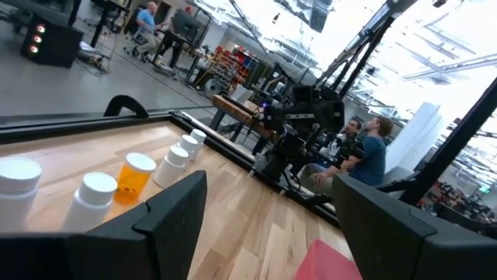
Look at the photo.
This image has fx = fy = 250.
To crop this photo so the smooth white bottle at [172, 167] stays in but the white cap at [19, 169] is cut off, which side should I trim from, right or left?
Left
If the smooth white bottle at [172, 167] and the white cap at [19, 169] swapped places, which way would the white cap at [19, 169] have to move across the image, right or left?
Right
